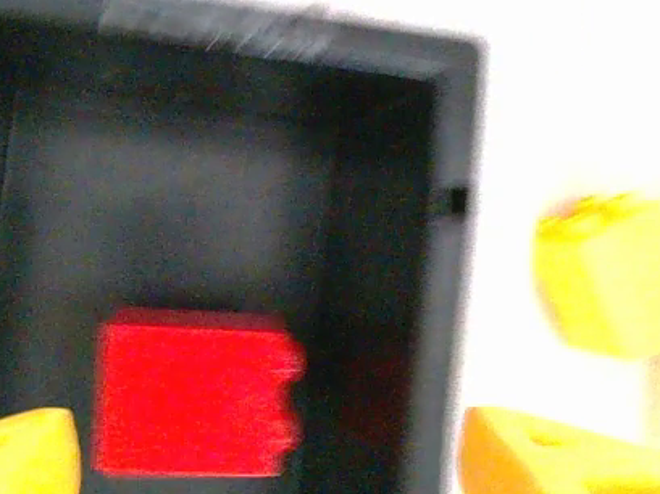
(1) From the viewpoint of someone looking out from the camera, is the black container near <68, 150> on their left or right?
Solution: Left
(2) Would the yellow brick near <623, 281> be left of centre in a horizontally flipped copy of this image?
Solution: Yes
